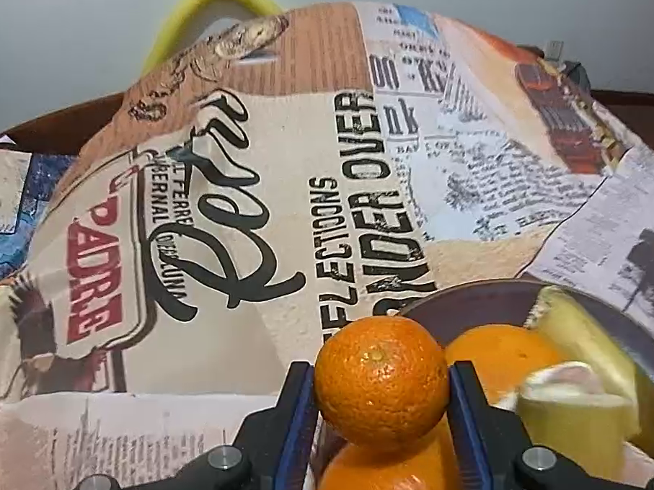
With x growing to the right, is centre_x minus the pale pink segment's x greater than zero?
no
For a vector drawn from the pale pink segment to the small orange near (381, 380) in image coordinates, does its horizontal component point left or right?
left
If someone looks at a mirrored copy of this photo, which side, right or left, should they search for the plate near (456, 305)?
left
